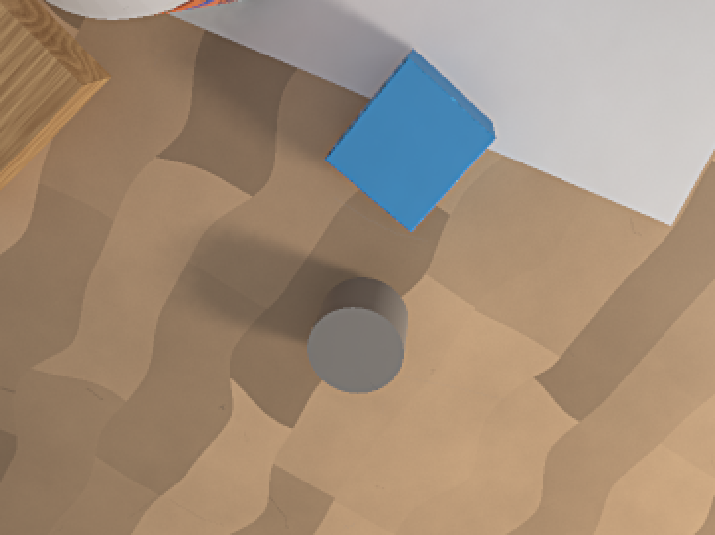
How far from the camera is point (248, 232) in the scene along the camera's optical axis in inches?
13.65

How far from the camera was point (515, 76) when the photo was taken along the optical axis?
0.308 m

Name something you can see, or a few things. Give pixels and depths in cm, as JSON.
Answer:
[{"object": "block", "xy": [412, 141], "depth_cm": 28.7}, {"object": "cylinder", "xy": [359, 335], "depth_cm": 32.1}]

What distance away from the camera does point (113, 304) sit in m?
0.367

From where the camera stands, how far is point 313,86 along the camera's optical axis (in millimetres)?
321

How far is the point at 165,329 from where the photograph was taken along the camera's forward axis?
36.8 cm

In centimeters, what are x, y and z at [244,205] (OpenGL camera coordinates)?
(-4.8, 2.6, -34.2)

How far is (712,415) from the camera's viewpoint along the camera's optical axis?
1.154 feet

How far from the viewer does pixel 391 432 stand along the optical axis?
0.375 meters

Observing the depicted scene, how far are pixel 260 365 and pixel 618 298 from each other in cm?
16.9

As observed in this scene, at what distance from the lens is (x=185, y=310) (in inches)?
14.32

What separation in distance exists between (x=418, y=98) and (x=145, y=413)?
0.209 m

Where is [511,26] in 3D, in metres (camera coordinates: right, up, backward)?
(0.060, 0.093, -0.302)
